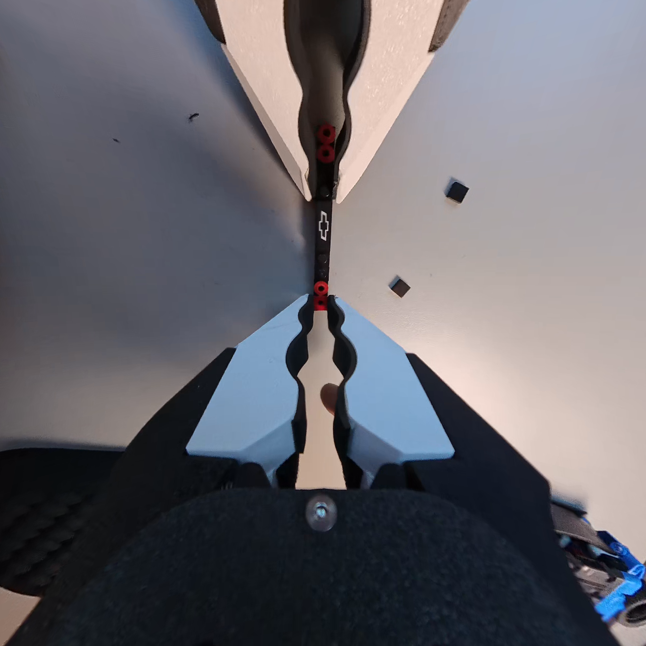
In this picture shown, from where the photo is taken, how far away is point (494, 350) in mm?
176

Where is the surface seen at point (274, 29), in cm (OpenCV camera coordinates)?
(-1.4, -8.3, 7.7)

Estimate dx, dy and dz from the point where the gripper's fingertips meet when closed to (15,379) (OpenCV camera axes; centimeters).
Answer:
(-18.6, 4.8, 1.1)

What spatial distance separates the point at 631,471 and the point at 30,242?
1.432 feet

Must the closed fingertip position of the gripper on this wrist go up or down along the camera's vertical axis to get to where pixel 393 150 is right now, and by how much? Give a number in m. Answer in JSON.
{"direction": "up", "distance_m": 0.072}

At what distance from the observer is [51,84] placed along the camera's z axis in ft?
0.392

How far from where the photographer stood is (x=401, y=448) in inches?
2.53

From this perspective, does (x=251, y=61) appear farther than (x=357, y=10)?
No

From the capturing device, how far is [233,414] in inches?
2.84

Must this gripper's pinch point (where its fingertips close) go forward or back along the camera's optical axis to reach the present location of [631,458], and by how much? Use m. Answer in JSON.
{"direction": "forward", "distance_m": 0.060}

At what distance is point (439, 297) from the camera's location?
6.37 inches

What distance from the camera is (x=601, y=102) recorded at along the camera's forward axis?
0.133m

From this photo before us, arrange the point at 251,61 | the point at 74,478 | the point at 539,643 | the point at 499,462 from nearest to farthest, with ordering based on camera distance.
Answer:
the point at 539,643, the point at 499,462, the point at 251,61, the point at 74,478

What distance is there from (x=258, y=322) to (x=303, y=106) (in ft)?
0.345

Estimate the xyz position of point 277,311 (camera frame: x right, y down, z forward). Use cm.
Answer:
(-2.7, -0.7, 15.9)

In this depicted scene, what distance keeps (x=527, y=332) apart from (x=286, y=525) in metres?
0.187

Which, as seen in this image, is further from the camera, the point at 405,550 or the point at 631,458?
the point at 631,458

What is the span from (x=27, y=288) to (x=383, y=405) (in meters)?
0.196

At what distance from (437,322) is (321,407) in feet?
0.306

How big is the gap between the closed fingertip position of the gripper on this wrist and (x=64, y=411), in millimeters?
180

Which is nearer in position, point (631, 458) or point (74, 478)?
point (74, 478)

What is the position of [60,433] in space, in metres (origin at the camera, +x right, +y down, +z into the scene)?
(-0.172, 0.072, 0.178)

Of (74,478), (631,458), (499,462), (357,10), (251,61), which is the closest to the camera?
(499,462)

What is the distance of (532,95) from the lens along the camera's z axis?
13.0 centimetres

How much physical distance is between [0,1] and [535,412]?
35.2 centimetres

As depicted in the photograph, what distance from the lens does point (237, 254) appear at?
0.148m

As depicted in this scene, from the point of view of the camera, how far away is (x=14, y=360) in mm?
160
